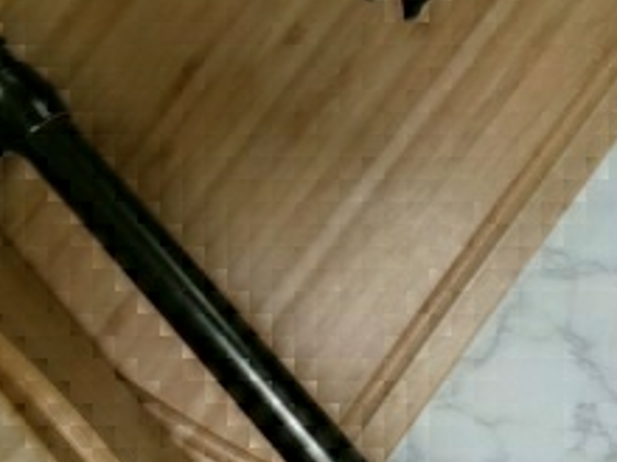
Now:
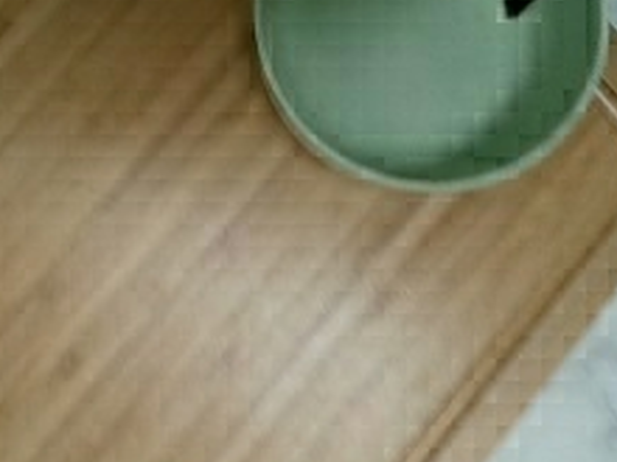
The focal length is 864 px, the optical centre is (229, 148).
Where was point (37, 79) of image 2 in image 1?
out of view
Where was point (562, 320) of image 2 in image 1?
out of view
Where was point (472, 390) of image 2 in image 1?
out of view
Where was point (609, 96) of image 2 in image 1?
out of view
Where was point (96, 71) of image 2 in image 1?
out of view
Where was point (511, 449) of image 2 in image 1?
out of view
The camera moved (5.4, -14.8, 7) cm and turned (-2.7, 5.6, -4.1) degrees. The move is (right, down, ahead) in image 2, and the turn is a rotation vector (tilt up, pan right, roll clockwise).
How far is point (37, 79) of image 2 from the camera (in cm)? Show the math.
Match in image 1: out of view, so can't triangulate
Depth ~ 32.6 cm
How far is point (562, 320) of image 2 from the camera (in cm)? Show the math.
Match in image 1: out of view, so can't triangulate
Depth ~ 32.4 cm
